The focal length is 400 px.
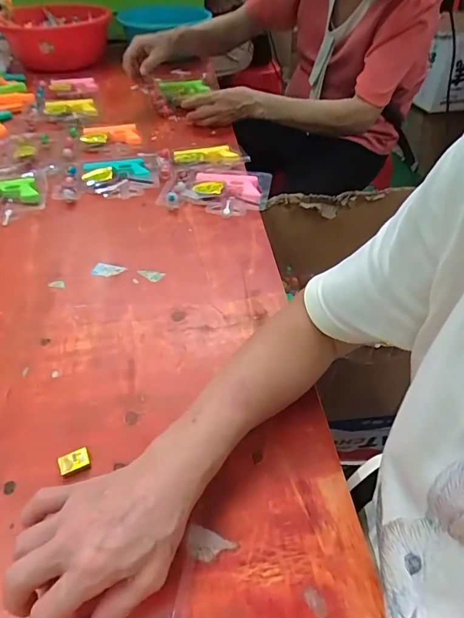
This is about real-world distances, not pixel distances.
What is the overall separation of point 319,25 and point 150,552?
124.0 centimetres

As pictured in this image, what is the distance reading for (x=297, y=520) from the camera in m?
0.34

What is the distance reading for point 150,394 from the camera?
0.43m

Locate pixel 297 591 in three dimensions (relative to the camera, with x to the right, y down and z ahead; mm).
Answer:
(49, 211, 303)

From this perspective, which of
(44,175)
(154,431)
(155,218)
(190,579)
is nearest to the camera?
(190,579)

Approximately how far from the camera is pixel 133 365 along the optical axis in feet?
1.47

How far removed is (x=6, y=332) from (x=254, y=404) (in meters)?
0.32

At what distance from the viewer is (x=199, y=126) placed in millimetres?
865

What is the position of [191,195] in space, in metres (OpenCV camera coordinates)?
(-0.069, -0.192, 0.684)

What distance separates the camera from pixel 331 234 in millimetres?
929

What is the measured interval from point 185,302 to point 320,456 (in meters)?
0.25

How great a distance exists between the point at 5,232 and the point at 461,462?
643 mm

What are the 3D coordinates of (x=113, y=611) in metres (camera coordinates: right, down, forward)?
(-0.079, 0.202, 0.271)

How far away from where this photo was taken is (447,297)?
0.28 metres

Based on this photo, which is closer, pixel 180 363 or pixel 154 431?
pixel 154 431

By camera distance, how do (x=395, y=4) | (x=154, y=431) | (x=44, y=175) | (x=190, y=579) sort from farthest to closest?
(x=395, y=4)
(x=44, y=175)
(x=154, y=431)
(x=190, y=579)

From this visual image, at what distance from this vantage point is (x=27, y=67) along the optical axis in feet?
3.81

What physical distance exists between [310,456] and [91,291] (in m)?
0.34

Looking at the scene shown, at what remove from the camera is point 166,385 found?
0.43 metres

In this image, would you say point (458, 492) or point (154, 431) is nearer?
point (458, 492)

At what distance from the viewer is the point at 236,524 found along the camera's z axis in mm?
336

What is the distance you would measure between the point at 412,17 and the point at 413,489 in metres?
0.92

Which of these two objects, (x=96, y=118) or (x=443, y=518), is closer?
(x=443, y=518)
